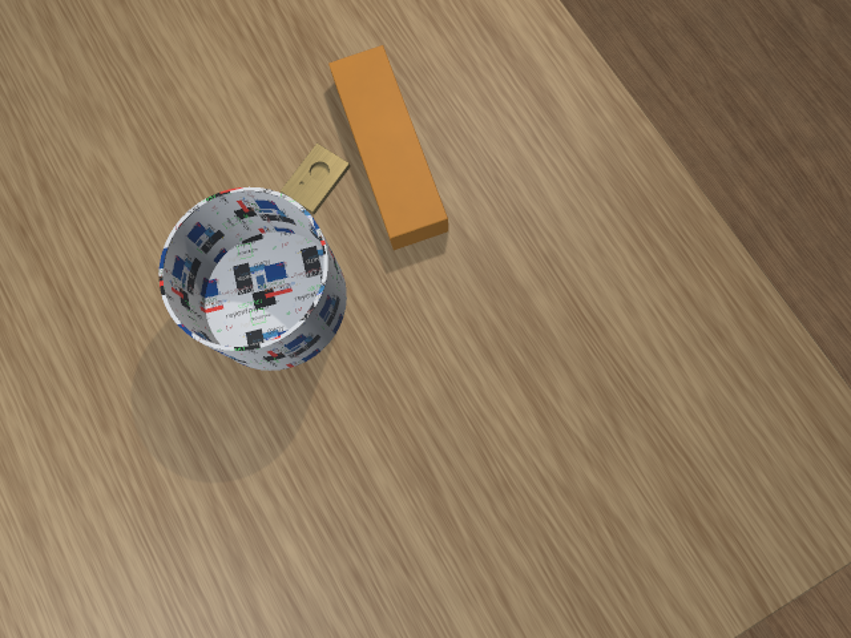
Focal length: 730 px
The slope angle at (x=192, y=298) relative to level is 90 degrees.
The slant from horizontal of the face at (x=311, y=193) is 0 degrees.
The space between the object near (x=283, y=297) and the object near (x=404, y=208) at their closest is 5.8 cm.
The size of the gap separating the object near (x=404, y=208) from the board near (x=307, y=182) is 1.4 cm.
